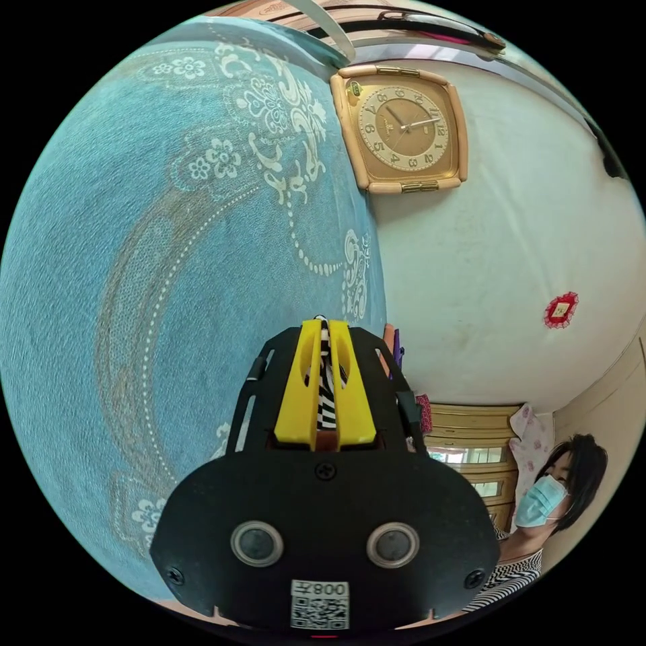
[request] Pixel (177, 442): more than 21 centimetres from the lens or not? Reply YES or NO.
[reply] NO
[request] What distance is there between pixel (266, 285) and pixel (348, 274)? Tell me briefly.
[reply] About 33.3 centimetres.
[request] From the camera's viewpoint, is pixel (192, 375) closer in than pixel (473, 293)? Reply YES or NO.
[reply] YES
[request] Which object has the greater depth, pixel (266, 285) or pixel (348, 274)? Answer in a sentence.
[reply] Pixel (348, 274) is deeper.
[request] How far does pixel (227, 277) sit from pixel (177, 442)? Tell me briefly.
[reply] Best guess: 15.7 centimetres.
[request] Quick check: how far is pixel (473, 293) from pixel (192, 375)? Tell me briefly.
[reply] About 129.6 centimetres.
